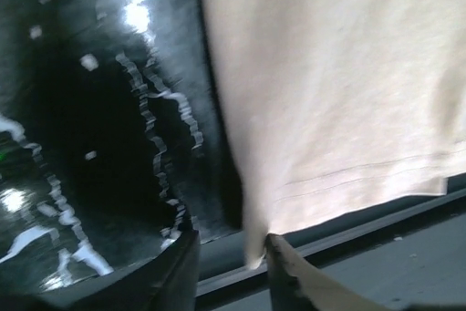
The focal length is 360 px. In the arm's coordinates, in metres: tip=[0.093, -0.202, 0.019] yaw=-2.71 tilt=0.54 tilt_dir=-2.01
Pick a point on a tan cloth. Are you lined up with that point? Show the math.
Tan cloth: at (372, 87)
Spot straight below the gripper: (221, 227)
Error right in the image ≈ 0.065 m
Error up in the image ≈ 0.057 m
Image right, in the arm's axes = (cos(yaw), sin(yaw)) = (cos(-2.71), sin(-2.71)) = (-0.908, -0.418)
Image up, in the arm's axes = (-sin(yaw), cos(yaw)) = (0.418, -0.908)
Move = error right * image right + error up * image up = 0.065 * (-0.908, -0.418) + 0.057 * (0.418, -0.908) = (-0.035, -0.079) m
Target = tip + move = (0.093, -0.202) + (-0.035, -0.079) = (0.058, -0.281) m
Length of the move = sqrt((-0.035)^2 + (-0.079)^2) = 0.086 m
Lined up (within 0.02 m)? 0.086 >= 0.02, so no
